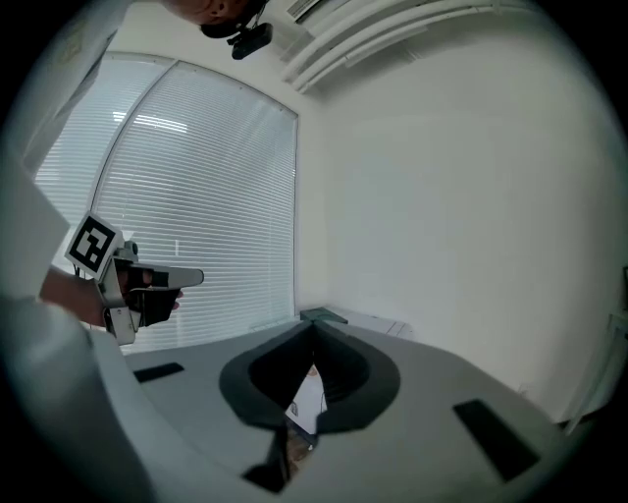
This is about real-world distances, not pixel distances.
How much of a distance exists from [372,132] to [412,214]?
0.69 metres

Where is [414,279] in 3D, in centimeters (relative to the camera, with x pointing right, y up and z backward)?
(51.9, -15.6, -67.9)

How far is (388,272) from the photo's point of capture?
786 millimetres

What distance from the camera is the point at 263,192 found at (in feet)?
2.73

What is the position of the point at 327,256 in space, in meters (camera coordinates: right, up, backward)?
(0.096, -0.057, -1.121)

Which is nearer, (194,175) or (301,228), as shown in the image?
(194,175)

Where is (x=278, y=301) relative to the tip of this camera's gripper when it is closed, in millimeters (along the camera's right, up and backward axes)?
(-211, -256, -740)

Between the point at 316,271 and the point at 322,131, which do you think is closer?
the point at 316,271

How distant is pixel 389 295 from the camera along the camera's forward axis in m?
0.77

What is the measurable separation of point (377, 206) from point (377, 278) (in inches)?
17.14

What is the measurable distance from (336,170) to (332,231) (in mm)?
501

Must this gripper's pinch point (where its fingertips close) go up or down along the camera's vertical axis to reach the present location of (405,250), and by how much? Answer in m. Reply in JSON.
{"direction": "up", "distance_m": 0.050}

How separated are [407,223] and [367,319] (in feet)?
1.92

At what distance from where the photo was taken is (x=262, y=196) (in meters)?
0.83

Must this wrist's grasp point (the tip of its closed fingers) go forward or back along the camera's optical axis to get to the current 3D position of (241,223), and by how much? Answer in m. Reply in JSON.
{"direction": "forward", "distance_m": 0.636}

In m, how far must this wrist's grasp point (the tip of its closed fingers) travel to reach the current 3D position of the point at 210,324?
0.77

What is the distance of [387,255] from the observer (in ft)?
2.62

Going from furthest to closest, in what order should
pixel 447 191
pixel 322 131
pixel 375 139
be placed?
1. pixel 322 131
2. pixel 375 139
3. pixel 447 191

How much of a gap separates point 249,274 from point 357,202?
2.643 ft

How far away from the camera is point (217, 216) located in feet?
2.16

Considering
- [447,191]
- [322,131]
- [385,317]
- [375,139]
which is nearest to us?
[447,191]

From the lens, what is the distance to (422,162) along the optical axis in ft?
2.14

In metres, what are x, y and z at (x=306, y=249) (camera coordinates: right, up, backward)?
(-0.055, 0.002, -1.010)

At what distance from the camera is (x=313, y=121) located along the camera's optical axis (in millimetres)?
1150

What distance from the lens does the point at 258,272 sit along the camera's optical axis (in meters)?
0.79

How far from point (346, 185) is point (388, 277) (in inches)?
27.42
